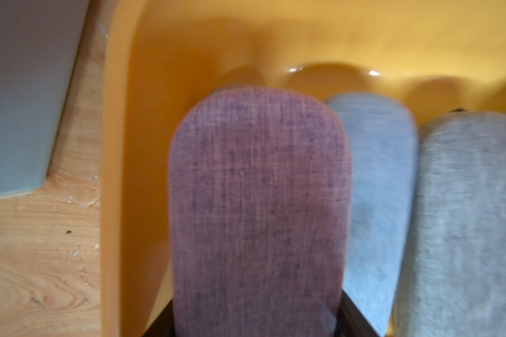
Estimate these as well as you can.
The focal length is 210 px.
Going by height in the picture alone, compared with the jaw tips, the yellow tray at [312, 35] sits higher.
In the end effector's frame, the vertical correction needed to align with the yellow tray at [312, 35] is 0.10 metres up.
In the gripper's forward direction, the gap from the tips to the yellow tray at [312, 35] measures 0.07 metres.
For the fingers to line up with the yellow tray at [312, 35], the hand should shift 0.03 metres to the right.
